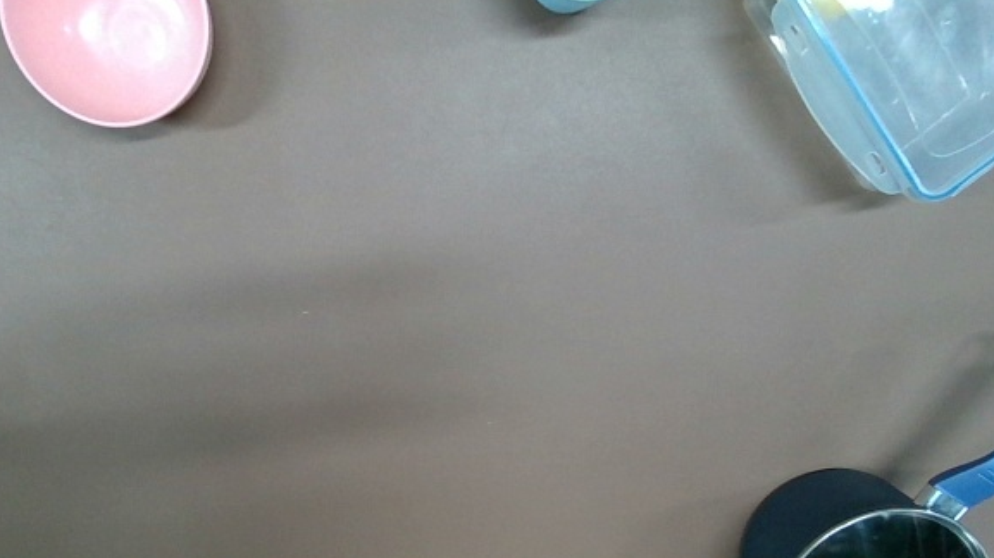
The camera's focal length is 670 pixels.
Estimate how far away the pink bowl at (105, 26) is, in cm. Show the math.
Physical size ~ 13.3 cm
Edges: (6, 37), (211, 37)
Apparent size = 211 - 6 = 205 px
Depth = focal length * physical size / apparent size = 670 * 13.3 / 205 = 43.5 cm
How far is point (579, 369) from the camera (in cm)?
55.4
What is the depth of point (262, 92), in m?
0.494
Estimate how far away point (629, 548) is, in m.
0.601
